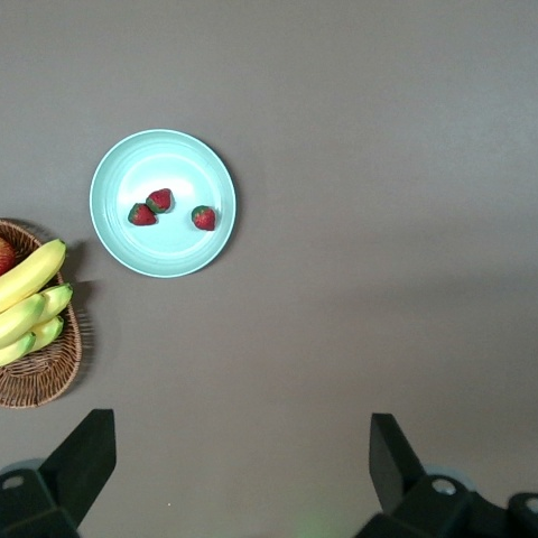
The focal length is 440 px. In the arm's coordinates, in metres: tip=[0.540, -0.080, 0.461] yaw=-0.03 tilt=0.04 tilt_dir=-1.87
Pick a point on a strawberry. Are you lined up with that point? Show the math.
Strawberry: pixel (203, 215)
Spot straight below the gripper: (267, 276)
Error right in the image ≈ -0.083 m
Error up in the image ≈ 0.087 m
Image right, in the arm's axes = (cos(yaw), sin(yaw)) = (cos(-0.03), sin(-0.03)) = (1.000, -0.030)
Image up, in the arm's axes = (-sin(yaw), cos(yaw)) = (0.030, 1.000)
Move = error right · image right + error up · image up = -0.083 · (1.000, -0.030) + 0.087 · (0.030, 1.000) = (-0.080, 0.089) m
Goal = tip + move = (0.540, -0.080) + (-0.080, 0.089) = (0.460, 0.009) m
Distance to move = √((-0.080)² + 0.089²) = 0.120 m
Lined up (within 0.02 m)? 0.120 ≥ 0.02, so no
